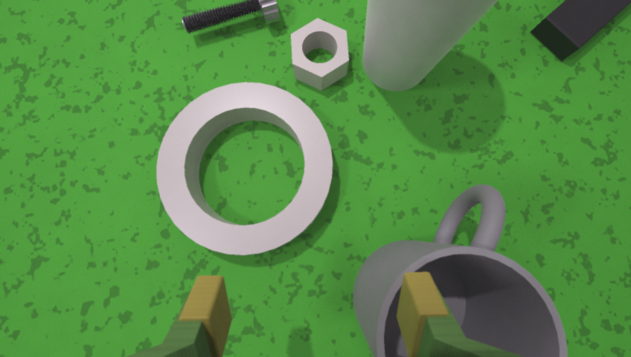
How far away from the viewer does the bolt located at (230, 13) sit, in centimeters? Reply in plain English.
The bolt located at (230, 13) appears at a camera distance of 21.8 centimeters.

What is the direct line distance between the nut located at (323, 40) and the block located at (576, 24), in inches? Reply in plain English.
distance from the nut located at (323, 40) to the block located at (576, 24) is roughly 7.0 inches

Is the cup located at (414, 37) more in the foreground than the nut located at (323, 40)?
Yep.

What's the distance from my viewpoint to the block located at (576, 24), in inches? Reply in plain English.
From where the picture was taken, the block located at (576, 24) is about 8.4 inches away.

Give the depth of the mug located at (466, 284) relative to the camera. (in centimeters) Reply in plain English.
The camera sees the mug located at (466, 284) at a depth of 19.3 centimeters.

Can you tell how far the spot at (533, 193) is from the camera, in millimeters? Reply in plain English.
Looking through the camera, the spot at (533, 193) is about 212 millimeters away.

